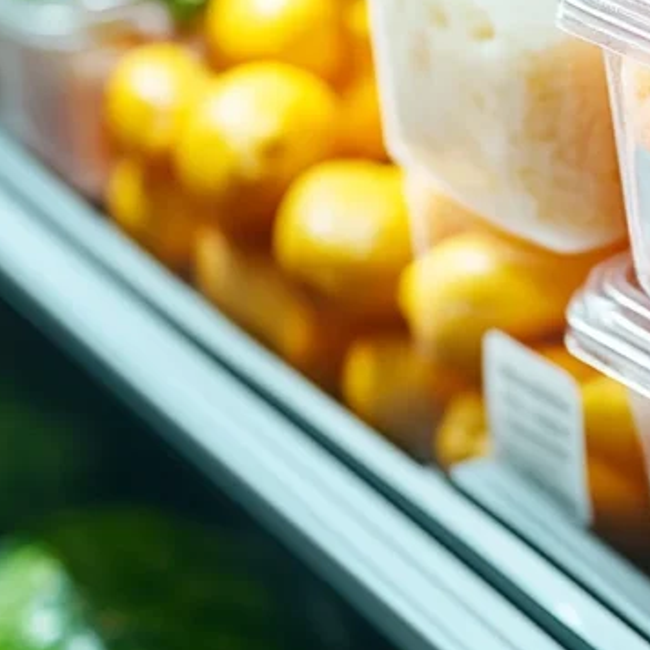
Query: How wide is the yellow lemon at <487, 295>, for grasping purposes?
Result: 51 mm
